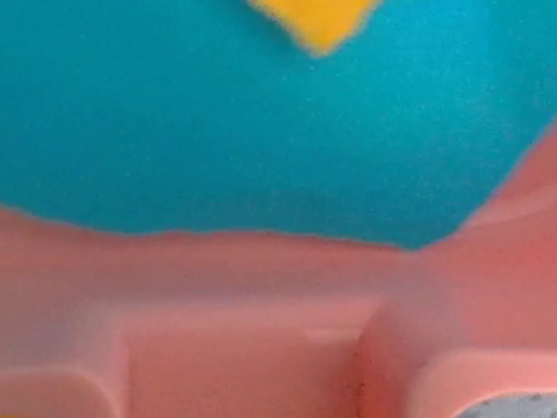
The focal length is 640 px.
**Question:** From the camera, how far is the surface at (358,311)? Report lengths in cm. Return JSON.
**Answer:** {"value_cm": 6.4}

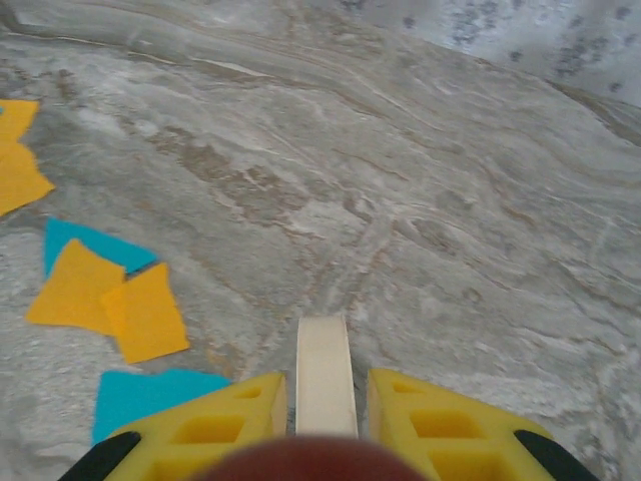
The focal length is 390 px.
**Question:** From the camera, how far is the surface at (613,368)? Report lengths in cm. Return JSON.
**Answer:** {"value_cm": 28.2}

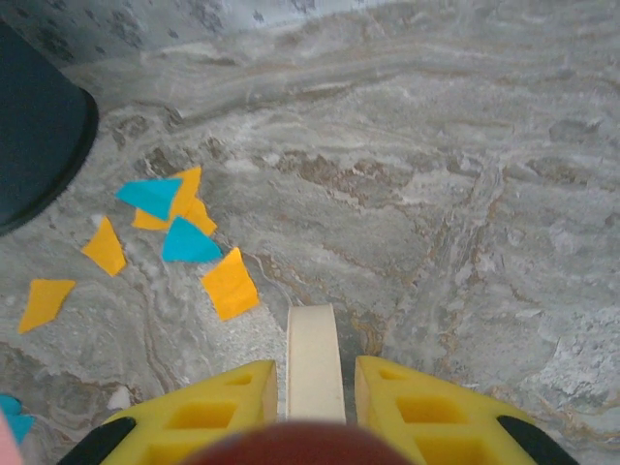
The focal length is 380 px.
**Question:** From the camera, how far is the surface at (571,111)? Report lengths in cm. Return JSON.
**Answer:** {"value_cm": 28.7}

